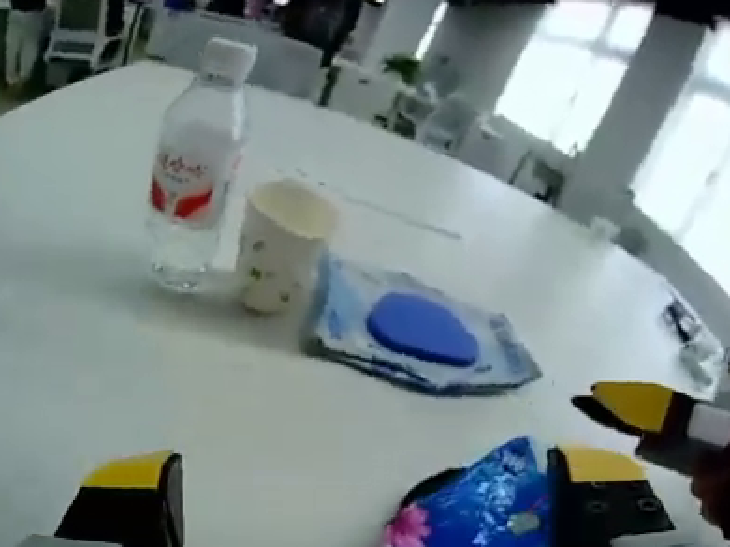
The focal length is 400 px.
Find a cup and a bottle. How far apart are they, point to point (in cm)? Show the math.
Cup: at (281, 265), depth ≈ 26.2 cm
Bottle: at (203, 139), depth ≈ 21.1 cm
Difference in the image plane ≈ 8.3 cm
Depth difference = 26.2 − 21.1 = 5.1 cm
Straight-line distance = √(difference in the image plane² + depth difference²) = √(8.3² + 5.1²) = 9.7 cm
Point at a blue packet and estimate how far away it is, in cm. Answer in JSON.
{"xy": [468, 546], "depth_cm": 16.7}
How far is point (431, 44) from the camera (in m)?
5.366
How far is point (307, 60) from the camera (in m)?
1.054
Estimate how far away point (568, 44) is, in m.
3.035
